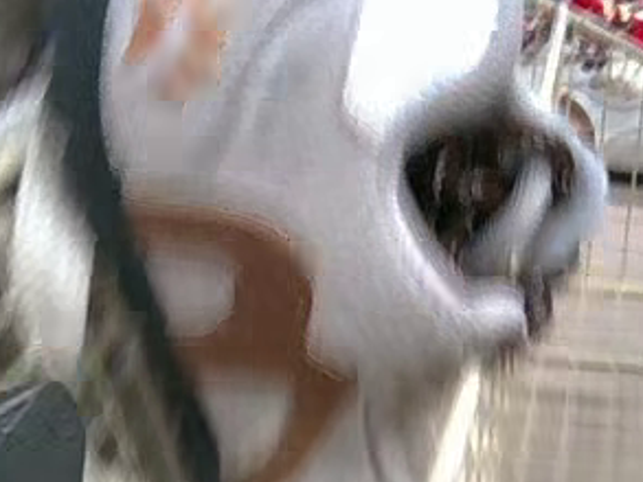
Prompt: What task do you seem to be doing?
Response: It's hard to be sure, but you seem to be reaching for or moving a white and brown item near some wire mesh.

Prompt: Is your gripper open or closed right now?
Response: can't tell from this view

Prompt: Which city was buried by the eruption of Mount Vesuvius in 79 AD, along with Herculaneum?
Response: Pompeii

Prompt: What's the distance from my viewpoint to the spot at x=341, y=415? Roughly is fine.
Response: 0.14 metres.

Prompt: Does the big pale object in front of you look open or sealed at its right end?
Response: open, with a dark hollow

